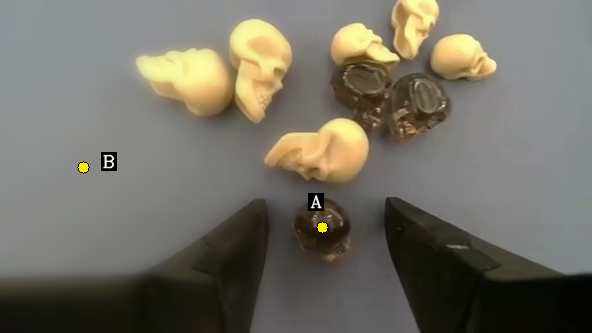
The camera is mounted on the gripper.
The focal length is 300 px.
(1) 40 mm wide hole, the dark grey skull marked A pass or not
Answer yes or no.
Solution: Yes
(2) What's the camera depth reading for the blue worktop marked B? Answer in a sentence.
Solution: The scene depth at the blue worktop marked B is 108 mm.
